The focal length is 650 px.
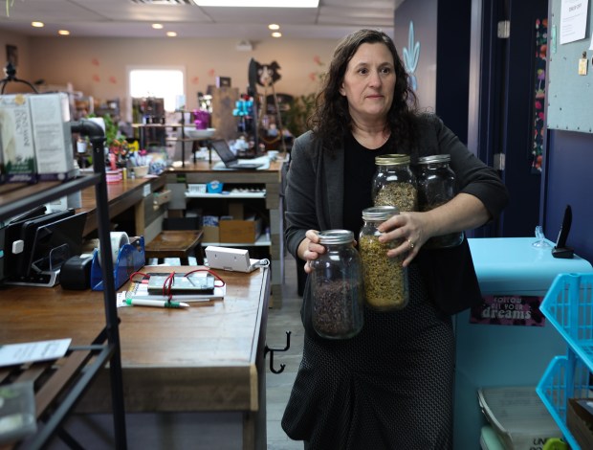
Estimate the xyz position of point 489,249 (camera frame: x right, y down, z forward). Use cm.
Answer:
(70, 9, 235)

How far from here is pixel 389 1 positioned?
685cm

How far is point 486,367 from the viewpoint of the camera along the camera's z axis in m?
2.16

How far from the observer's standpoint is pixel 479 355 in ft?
7.07

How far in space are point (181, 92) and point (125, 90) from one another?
3.01 ft

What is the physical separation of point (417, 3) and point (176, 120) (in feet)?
14.6

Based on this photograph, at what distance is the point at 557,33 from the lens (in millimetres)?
2432

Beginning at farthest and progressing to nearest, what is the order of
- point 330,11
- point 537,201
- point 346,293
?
point 330,11, point 537,201, point 346,293

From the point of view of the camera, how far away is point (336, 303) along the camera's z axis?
154cm

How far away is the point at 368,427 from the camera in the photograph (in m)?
1.94

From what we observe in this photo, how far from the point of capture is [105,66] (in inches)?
424

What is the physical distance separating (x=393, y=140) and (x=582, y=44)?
34.2 inches

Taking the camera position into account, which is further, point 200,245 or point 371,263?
point 200,245

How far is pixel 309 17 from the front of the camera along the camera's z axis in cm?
806

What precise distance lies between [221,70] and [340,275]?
9.77 m

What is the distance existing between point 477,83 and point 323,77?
229 centimetres

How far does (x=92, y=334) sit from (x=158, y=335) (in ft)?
0.52

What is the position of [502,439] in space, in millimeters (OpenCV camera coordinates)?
(650, 678, 2051)

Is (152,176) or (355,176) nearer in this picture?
(355,176)

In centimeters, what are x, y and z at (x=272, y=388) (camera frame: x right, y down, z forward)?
(-12, 83, 332)

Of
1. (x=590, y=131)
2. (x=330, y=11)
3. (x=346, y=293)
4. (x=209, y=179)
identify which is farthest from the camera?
(x=330, y=11)

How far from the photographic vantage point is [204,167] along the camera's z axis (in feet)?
16.5

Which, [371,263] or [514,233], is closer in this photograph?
[371,263]
